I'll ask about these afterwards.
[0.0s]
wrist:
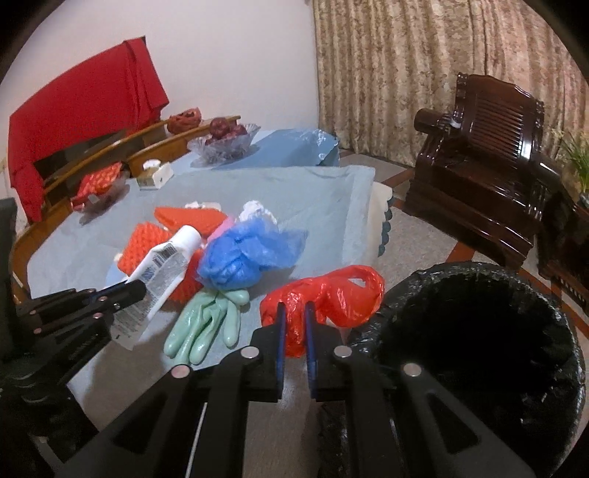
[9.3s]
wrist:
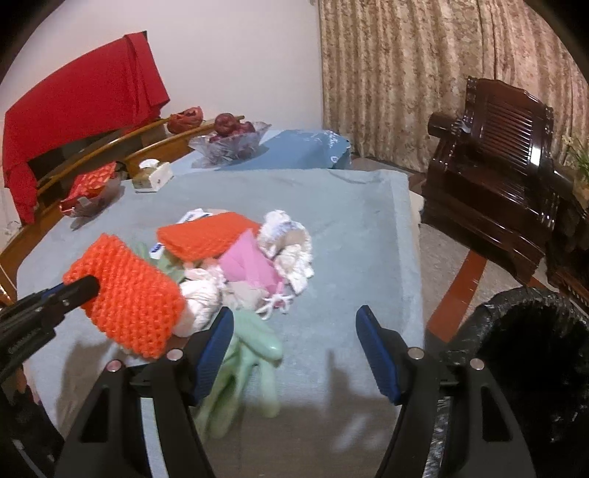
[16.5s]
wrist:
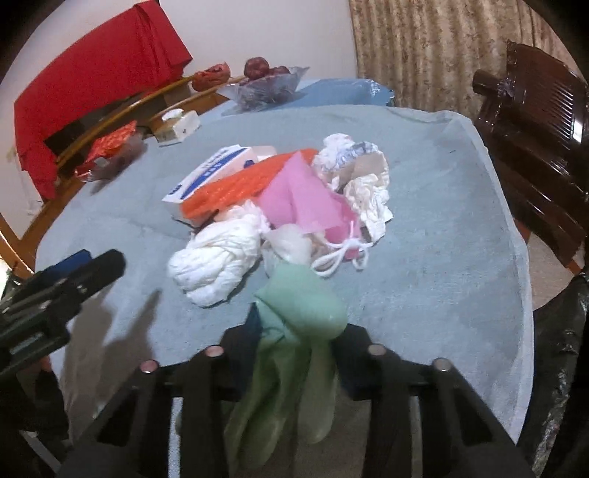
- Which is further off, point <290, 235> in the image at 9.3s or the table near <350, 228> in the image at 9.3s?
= table near <350, 228> in the image at 9.3s
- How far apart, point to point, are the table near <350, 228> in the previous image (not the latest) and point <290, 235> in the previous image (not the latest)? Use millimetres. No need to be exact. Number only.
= 102
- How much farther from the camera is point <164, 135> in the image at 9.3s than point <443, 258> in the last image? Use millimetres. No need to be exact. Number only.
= 1153
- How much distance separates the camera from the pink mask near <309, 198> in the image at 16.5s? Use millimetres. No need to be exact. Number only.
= 143
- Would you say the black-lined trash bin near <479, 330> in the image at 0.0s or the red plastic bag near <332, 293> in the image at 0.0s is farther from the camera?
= black-lined trash bin
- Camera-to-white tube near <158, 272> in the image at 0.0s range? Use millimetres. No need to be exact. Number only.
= 181
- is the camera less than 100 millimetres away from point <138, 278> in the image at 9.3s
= No
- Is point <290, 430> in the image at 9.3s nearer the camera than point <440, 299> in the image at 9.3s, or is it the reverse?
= point <290, 430> in the image at 9.3s
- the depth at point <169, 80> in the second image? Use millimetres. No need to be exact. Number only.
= 1126
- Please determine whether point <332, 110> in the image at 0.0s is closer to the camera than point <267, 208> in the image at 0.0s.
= No
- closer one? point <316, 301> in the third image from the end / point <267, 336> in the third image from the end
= point <267, 336> in the third image from the end
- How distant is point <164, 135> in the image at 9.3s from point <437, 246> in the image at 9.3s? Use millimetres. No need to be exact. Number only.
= 1882
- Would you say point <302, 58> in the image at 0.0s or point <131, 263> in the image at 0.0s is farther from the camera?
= point <302, 58> in the image at 0.0s
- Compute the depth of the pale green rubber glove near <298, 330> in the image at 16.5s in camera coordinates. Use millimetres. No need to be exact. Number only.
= 99
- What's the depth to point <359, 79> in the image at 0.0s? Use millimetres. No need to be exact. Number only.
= 1680
